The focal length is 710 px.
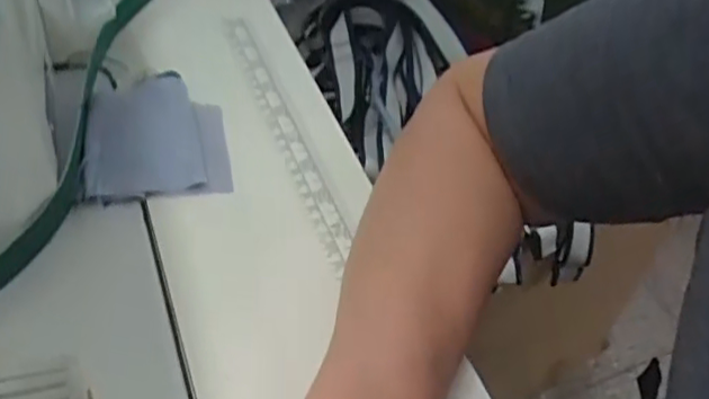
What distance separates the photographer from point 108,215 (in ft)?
1.20

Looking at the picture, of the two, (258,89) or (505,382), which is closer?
(258,89)

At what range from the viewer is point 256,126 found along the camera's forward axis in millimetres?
427

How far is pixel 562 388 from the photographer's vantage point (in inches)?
45.80

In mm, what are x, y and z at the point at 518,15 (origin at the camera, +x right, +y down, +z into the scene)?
(164, -184, 714)

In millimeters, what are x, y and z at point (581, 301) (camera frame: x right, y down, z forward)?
(340, 153, 1071)

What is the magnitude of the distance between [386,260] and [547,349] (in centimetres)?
86.2

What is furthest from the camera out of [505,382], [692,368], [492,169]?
[505,382]

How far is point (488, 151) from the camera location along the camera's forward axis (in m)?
0.35

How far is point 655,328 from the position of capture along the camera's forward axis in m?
1.32

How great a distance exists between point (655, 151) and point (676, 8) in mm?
55

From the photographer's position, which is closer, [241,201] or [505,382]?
[241,201]

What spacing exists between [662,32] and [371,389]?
16.8 centimetres

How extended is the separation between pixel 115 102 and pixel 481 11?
1.439 ft

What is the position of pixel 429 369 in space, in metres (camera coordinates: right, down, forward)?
(0.030, 0.067, 0.282)

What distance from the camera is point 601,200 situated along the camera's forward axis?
1.094 ft

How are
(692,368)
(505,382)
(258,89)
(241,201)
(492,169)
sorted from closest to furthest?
(692,368) → (492,169) → (241,201) → (258,89) → (505,382)

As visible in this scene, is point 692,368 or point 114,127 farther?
point 114,127

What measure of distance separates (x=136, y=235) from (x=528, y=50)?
21.3 cm

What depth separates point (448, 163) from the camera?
13.87 inches

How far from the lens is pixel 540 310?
3.416 feet

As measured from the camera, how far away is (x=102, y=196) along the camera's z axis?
36.8cm

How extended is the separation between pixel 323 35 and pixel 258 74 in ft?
1.08
